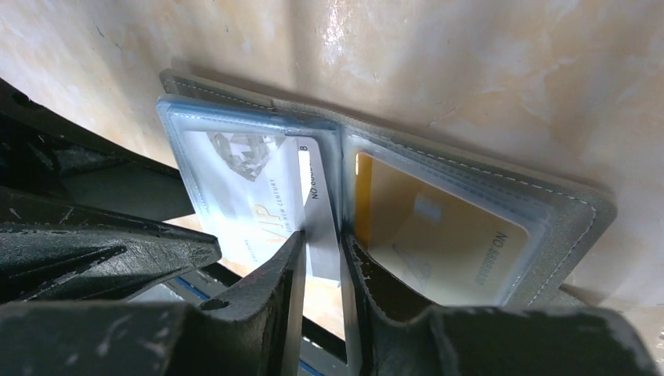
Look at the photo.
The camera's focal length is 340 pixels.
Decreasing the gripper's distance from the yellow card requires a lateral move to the right.
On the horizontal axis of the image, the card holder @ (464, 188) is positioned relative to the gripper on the right.
